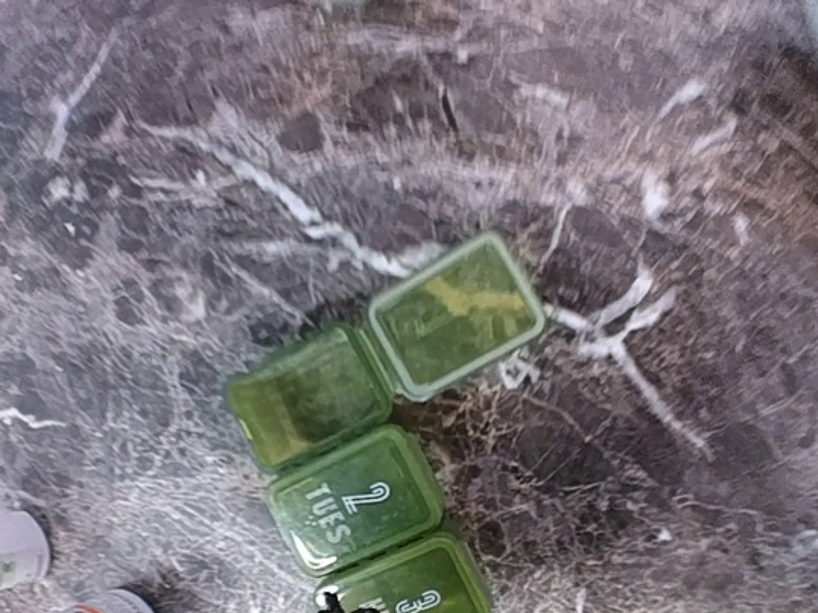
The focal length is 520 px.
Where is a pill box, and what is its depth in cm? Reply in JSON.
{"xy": [367, 472], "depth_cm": 12.4}
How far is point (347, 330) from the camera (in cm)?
13.1
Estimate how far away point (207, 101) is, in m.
0.17
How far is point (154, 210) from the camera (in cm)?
17.5
